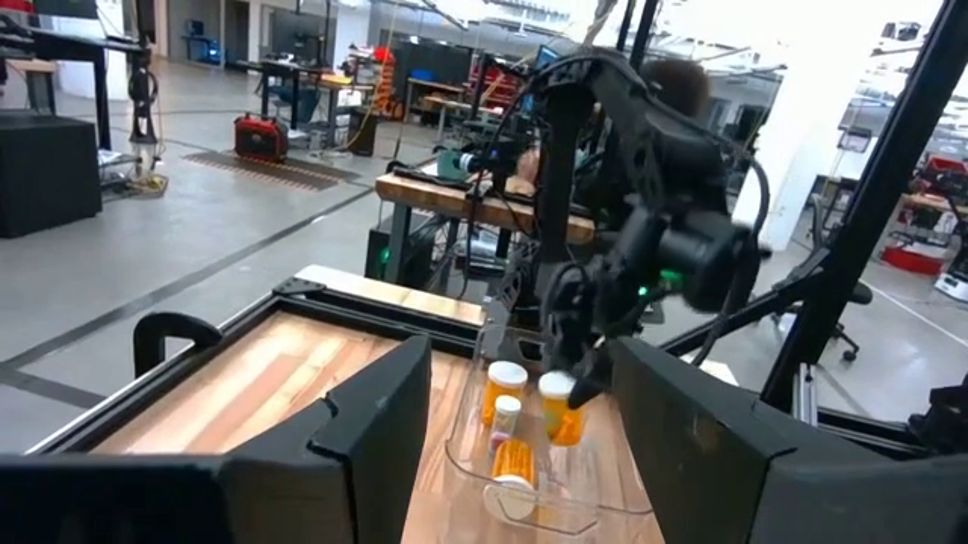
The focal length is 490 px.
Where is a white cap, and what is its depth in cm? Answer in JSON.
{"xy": [505, 372], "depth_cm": 56.9}
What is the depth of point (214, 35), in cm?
569.1
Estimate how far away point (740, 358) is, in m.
2.842
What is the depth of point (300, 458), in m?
0.057
